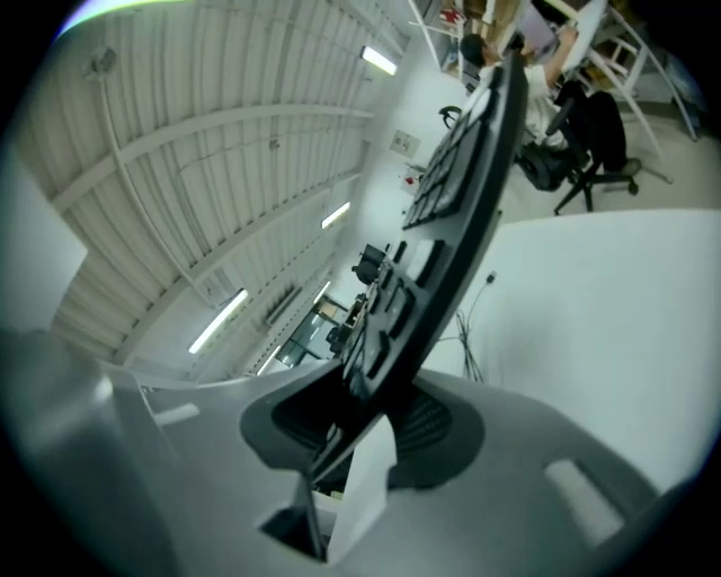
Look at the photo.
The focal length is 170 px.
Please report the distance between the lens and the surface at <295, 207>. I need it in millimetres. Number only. 2600
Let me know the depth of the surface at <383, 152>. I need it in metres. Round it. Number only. 3.31
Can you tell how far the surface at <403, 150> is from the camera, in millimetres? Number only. 3067
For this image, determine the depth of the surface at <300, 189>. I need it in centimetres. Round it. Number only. 272
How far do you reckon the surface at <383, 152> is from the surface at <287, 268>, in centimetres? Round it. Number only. 350
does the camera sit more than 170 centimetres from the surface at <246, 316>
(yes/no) Yes
